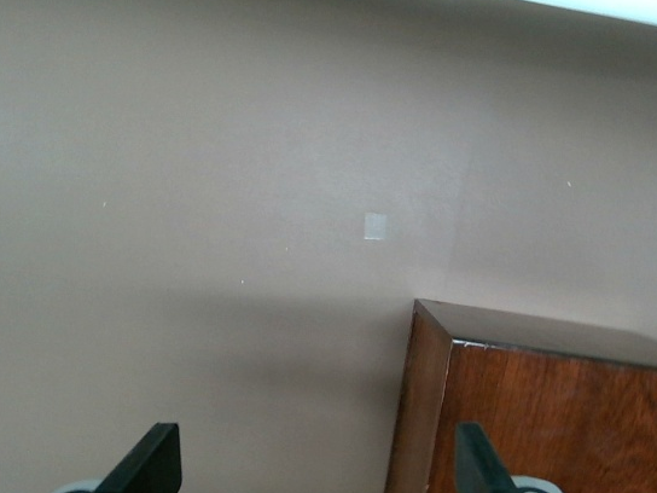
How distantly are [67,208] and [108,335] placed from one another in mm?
155

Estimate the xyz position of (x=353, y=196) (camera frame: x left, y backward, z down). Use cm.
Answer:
(-2.9, -54.0, -5.7)

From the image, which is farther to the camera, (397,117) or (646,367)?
(397,117)

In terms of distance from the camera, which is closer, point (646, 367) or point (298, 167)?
point (646, 367)

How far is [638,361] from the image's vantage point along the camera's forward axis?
1.114 ft

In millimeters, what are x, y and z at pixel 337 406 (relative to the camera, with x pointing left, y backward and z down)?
(-11, -546, 189)

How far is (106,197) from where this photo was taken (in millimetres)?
551

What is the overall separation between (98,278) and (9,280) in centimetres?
10.6

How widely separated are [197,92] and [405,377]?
0.40m

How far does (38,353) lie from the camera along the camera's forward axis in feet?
1.83

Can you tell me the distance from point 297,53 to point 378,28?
0.10 meters

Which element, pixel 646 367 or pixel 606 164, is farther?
pixel 606 164

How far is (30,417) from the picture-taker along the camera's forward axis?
1.838 feet

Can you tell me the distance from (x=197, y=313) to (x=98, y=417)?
17.4 centimetres

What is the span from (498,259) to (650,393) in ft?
0.76

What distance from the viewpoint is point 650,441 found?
32.8 centimetres

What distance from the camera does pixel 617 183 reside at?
1.735 ft

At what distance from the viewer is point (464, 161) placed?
1.753 ft

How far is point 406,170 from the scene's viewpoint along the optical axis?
21.14 inches

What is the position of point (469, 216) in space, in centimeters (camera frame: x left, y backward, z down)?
(-16.3, -53.6, -3.4)

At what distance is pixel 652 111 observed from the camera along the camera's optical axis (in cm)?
52.5
